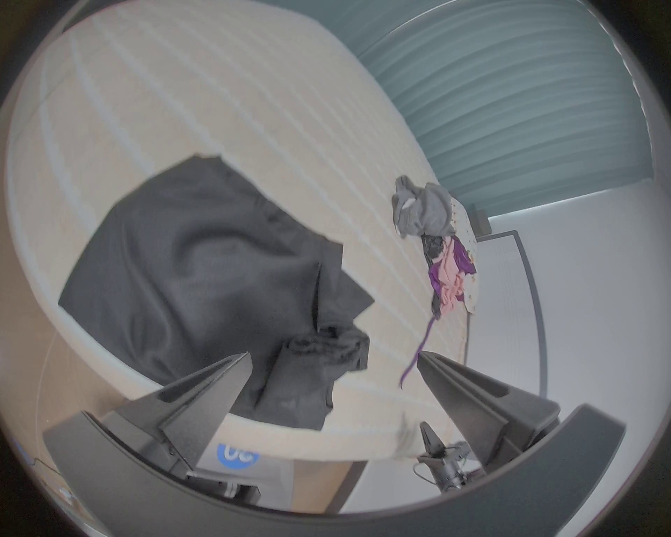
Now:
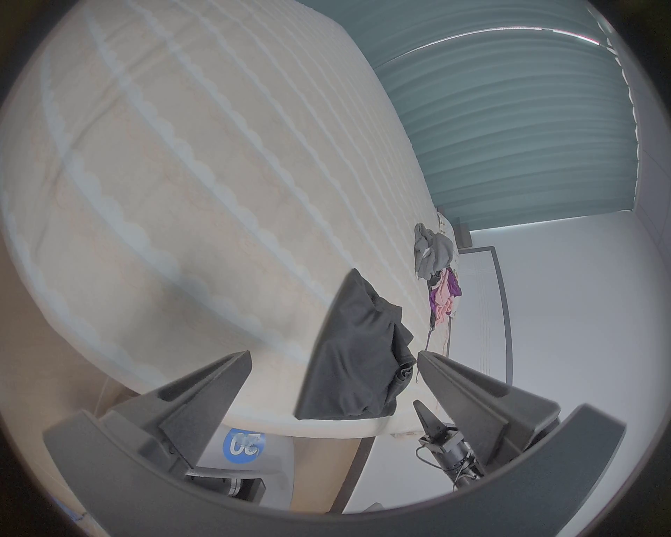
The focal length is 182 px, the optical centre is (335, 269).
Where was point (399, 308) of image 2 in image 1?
[336, 246]
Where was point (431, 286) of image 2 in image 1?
[431, 259]
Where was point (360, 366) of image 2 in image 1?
[178, 286]
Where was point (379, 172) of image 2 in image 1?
[319, 102]
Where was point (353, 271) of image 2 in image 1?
[216, 156]
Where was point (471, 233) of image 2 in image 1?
[489, 219]
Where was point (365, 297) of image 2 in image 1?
[214, 178]
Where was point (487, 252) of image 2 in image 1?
[509, 237]
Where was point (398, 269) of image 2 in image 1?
[347, 201]
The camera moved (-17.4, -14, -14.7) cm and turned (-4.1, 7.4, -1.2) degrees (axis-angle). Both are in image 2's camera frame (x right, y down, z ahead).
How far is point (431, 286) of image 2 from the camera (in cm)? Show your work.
Same point in image 1: (431, 259)
Lens distortion: too large to triangulate
Estimated depth: about 72.9 cm
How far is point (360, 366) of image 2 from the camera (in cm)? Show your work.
Same point in image 1: (178, 286)
Lens distortion: too large to triangulate
Estimated depth: about 24.6 cm
